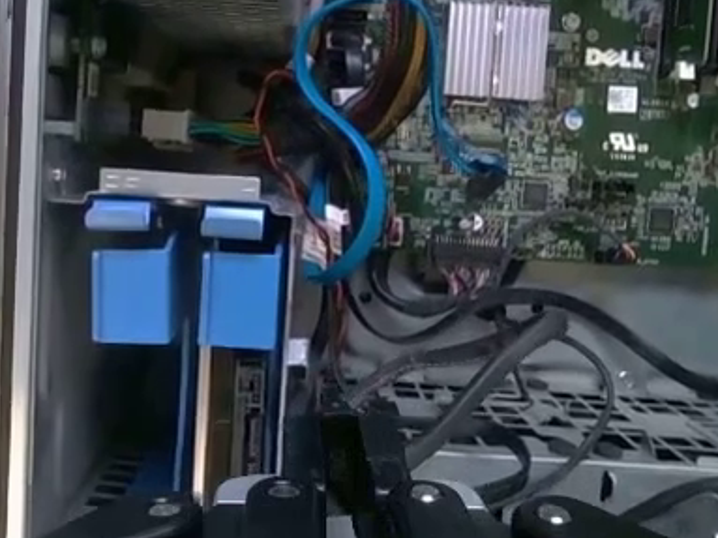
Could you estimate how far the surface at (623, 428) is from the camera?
31.8 cm

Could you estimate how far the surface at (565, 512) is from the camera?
11.2 cm

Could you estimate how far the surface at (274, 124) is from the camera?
26.4 cm

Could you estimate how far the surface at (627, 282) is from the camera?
36.3 cm

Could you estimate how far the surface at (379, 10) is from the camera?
32.5 cm

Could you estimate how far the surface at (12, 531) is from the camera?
19.8 cm

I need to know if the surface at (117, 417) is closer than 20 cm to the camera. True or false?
false

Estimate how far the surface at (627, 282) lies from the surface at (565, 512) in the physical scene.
27.0 cm

